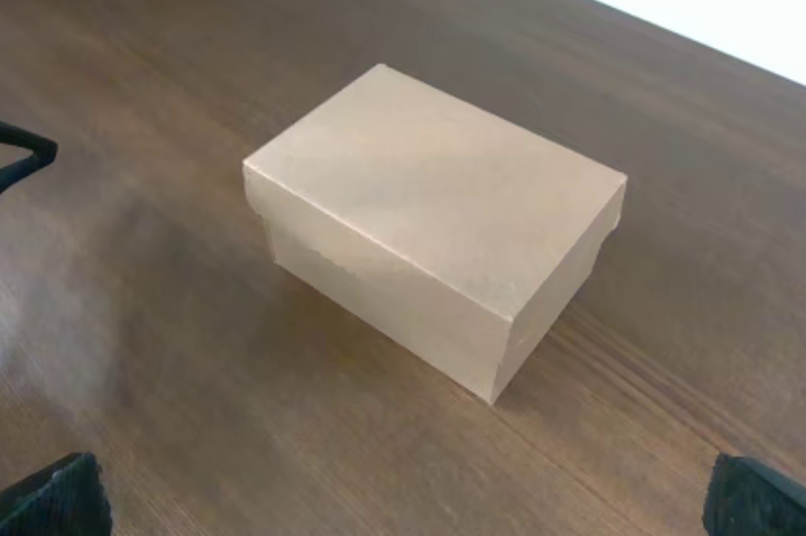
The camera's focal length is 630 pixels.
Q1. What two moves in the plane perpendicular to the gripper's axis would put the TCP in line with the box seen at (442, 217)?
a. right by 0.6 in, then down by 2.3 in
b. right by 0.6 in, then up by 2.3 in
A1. a

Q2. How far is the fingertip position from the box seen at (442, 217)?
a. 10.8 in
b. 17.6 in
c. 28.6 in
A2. a

